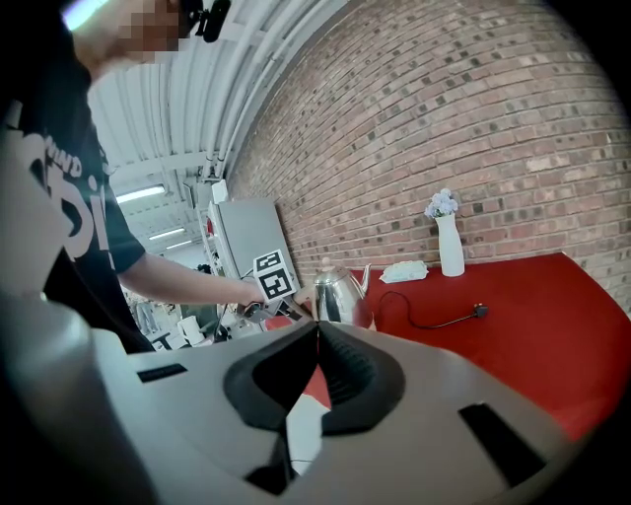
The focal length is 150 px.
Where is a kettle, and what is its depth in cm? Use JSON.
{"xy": [338, 299], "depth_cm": 34.1}
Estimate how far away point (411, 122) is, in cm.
47.5
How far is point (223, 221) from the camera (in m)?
1.034
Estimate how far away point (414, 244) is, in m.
0.650
